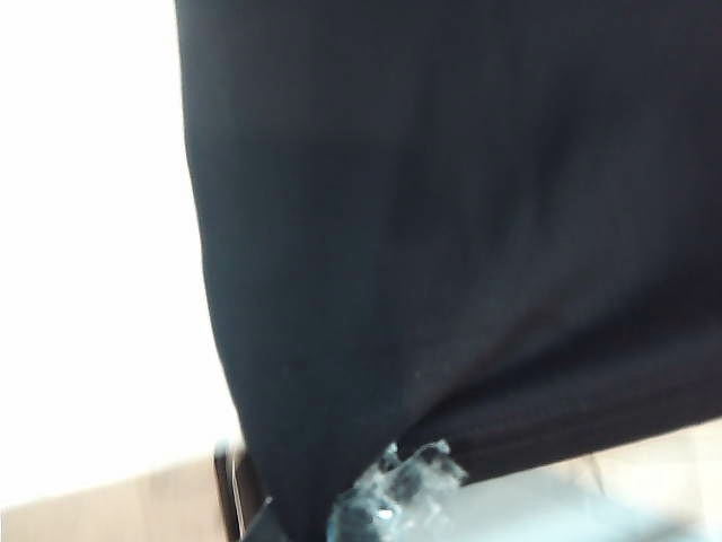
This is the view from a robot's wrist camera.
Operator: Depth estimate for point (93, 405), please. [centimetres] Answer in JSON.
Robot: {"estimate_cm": 18.5}
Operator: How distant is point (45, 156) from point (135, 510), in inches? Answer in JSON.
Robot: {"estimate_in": 5.2}
